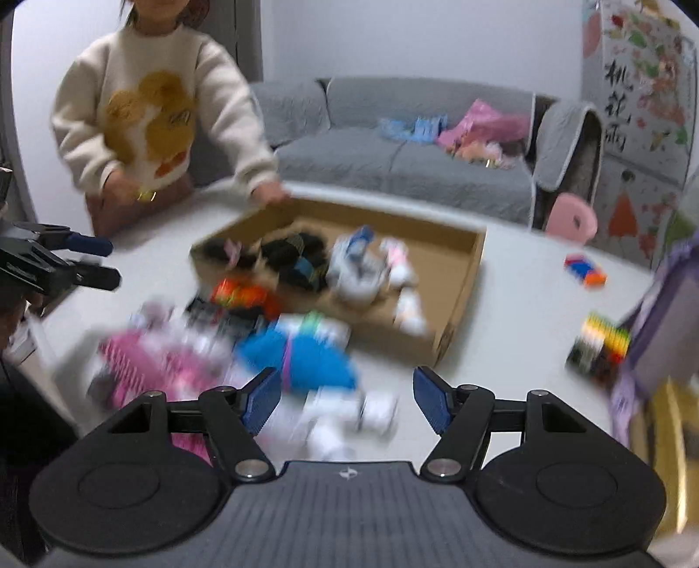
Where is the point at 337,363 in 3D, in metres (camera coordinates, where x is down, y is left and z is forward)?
(0.048, 0.008, 0.240)

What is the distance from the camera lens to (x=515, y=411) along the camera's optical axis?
0.285ft

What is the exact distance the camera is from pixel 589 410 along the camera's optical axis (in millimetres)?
221

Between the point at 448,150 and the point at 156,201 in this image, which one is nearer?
the point at 156,201

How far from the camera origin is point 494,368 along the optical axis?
273 millimetres

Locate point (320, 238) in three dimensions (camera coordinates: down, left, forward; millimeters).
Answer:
(-79, 38, 416)

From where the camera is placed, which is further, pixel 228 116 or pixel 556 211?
pixel 556 211

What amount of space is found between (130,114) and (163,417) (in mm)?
582

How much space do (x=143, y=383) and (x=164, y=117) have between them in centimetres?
50.7

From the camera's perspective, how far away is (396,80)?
1.44 meters

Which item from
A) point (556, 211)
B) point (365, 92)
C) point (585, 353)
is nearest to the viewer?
point (585, 353)

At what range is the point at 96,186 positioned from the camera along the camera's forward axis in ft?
1.32

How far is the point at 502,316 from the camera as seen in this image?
12.96 inches

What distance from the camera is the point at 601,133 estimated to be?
2.323 feet

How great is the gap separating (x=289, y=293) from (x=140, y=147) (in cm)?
45.1

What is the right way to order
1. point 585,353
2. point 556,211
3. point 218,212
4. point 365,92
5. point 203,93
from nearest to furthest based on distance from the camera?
point 585,353
point 203,93
point 218,212
point 556,211
point 365,92

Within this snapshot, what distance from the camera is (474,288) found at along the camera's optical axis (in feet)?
1.22

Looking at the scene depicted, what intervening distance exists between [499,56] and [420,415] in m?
1.78

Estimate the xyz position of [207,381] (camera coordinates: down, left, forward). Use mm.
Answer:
(58, 100, 211)

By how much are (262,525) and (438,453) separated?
0.04 m

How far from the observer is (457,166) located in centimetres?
111.5

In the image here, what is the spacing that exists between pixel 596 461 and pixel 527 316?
1.047 ft

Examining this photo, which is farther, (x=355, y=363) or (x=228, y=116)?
(x=228, y=116)
